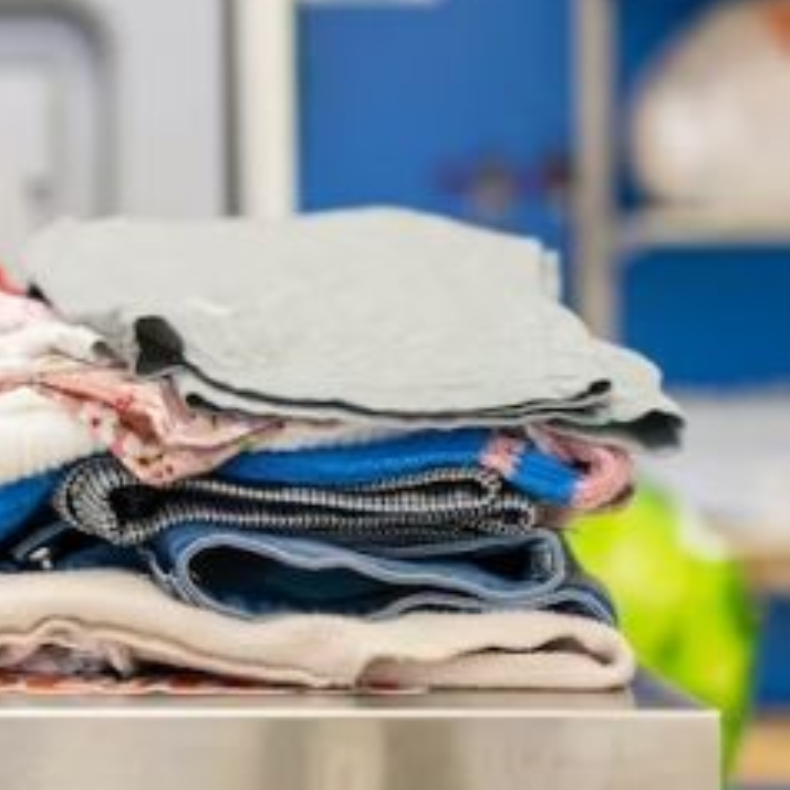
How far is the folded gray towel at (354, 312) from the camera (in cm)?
151.2
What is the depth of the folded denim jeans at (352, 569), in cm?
143.0
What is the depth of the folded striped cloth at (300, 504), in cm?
143.2
